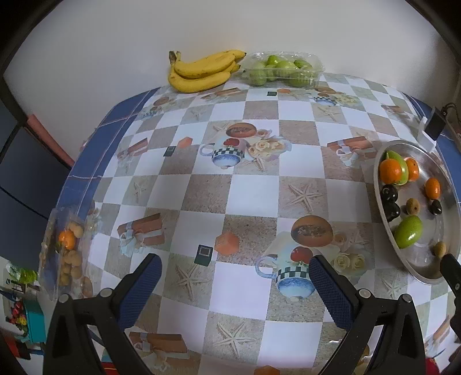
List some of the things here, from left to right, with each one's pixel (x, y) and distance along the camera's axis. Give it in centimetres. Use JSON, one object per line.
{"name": "yellow banana bunch", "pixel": [211, 71], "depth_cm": 35.1}
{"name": "green fruit", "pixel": [257, 75], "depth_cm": 32.8}
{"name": "green fruit", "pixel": [270, 71], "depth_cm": 31.1}
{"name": "green fruit", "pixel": [272, 59], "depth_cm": 34.1}
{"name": "green fruit", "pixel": [285, 68], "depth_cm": 29.8}
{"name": "green fruit", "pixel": [299, 79], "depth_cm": 30.7}
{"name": "green fruit", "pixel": [300, 63], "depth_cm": 32.6}
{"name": "clear plastic fruit container", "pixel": [303, 70], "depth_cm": 28.3}

